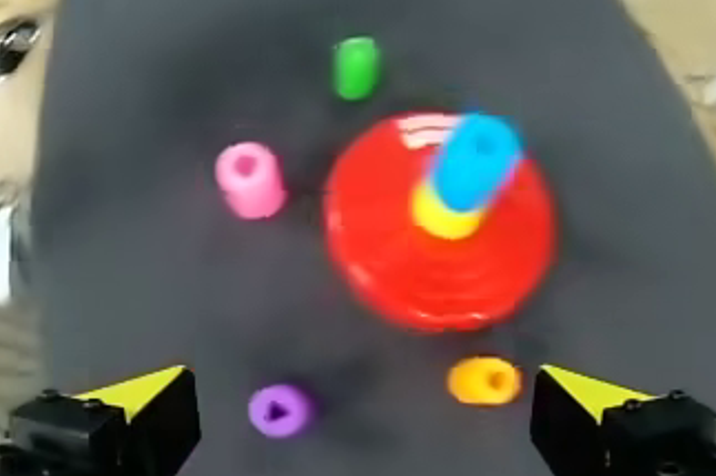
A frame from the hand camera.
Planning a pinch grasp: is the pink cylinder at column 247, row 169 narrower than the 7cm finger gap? yes
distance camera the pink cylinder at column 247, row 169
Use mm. approx. 316mm
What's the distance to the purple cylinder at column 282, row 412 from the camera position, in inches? approx. 10.2in
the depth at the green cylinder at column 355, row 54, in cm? approx. 35.4cm
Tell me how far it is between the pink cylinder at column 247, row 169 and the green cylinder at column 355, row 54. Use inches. approx. 4.9in
